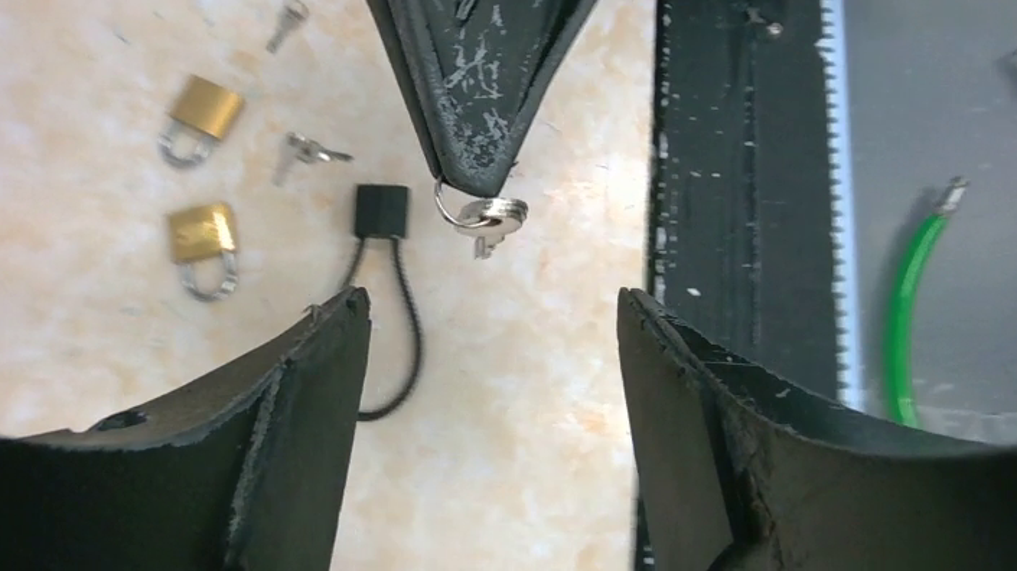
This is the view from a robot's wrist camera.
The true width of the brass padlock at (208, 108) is 37mm.
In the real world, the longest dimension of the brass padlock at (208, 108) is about 58mm.
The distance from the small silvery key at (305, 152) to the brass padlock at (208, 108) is 65mm.
